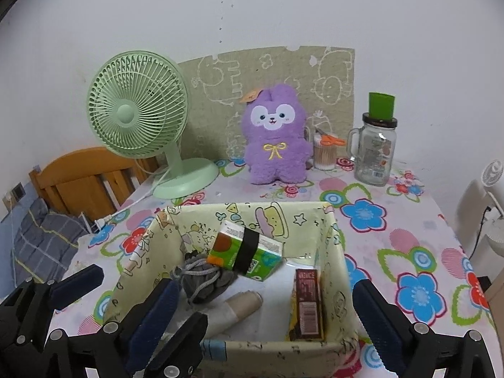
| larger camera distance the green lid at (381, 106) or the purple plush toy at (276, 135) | purple plush toy |
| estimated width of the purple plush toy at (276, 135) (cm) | 12.4 |
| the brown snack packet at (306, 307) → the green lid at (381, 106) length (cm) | 36.4 |
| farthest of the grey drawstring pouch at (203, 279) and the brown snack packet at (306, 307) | grey drawstring pouch |
